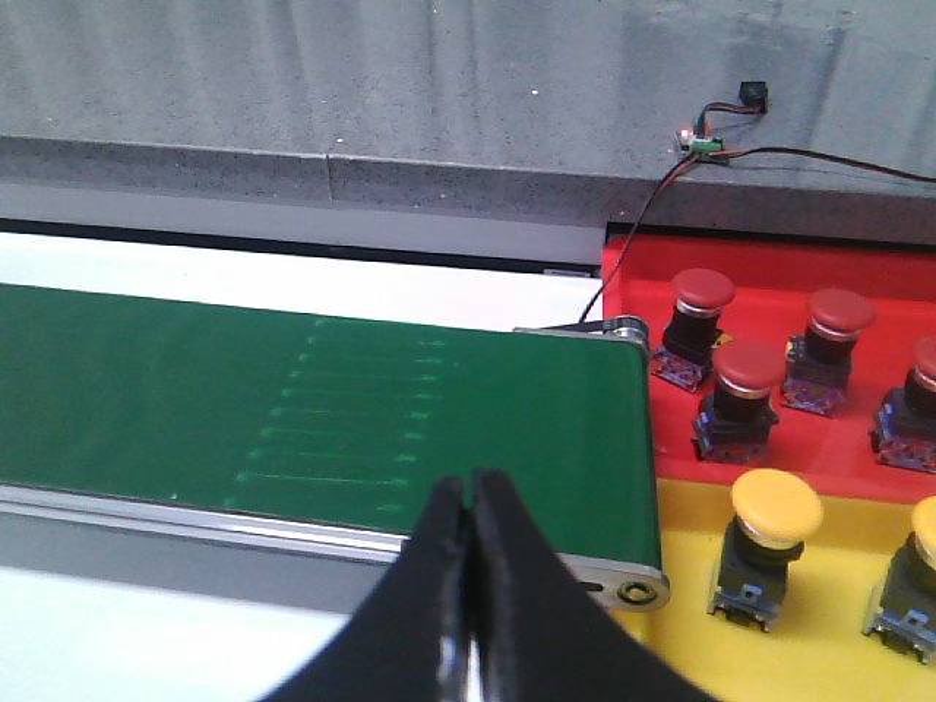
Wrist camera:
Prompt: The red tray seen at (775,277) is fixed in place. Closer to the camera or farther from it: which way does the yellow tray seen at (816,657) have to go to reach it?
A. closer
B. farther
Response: B.

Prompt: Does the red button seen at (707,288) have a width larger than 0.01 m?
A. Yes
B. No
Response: A.

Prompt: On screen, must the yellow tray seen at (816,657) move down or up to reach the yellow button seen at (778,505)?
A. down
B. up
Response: B.

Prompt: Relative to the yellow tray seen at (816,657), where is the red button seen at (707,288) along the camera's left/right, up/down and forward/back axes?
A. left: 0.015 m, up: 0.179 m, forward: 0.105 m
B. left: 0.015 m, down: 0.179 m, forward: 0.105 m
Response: A.

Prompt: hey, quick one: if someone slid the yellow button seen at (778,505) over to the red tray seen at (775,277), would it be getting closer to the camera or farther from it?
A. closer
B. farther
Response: B.

